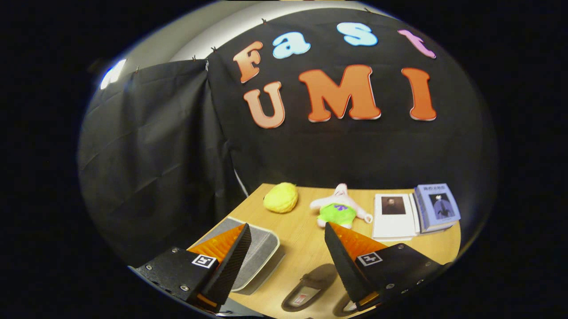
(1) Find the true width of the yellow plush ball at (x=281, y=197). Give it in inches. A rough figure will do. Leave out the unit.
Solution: 6
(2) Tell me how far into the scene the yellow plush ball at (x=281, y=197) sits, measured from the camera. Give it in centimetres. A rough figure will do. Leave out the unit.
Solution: 65
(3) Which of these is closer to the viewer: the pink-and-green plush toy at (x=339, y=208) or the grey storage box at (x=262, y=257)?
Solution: grey storage box
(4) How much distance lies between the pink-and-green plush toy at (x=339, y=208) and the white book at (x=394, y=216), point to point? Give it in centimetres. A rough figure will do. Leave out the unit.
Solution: 24
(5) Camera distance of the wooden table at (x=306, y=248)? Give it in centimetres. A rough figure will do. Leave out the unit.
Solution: 45
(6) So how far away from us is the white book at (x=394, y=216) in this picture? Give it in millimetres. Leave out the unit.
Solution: 422
